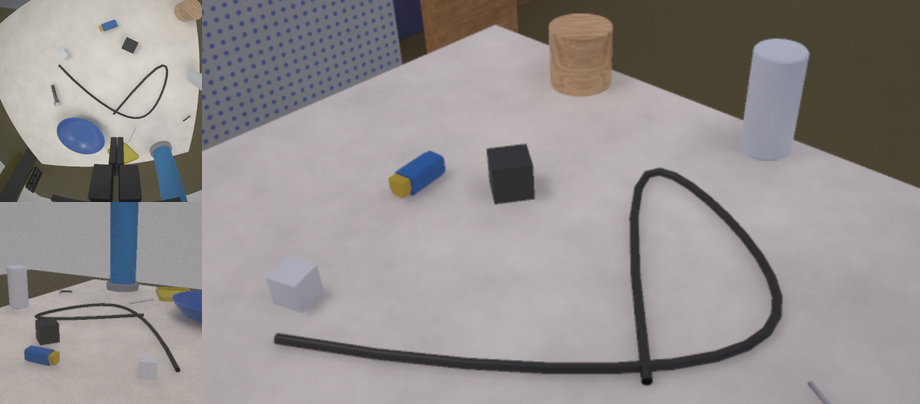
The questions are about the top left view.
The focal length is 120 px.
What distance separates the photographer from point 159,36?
10.29 inches

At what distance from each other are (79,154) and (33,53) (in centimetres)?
42.8

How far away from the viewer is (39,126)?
18.35 inches

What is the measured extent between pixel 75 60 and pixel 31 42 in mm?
162

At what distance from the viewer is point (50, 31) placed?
296 millimetres

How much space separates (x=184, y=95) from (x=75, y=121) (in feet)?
1.185

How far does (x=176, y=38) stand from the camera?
25.2cm

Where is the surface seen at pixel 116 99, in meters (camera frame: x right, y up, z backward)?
(0.045, 0.004, -0.360)

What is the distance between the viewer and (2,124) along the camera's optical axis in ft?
6.395

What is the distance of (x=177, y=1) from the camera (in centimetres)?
20.3

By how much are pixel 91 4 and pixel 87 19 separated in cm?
4.2

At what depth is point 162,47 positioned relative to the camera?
27.3 centimetres

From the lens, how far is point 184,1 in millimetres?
164

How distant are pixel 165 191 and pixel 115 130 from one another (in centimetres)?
25.7

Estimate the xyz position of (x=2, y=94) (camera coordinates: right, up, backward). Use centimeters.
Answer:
(-43.7, 2.4, -43.1)

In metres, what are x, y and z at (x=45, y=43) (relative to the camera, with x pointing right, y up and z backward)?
(-0.167, 0.162, -0.314)

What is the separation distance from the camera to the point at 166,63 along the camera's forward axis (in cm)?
28.9

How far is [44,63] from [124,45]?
9.41 inches
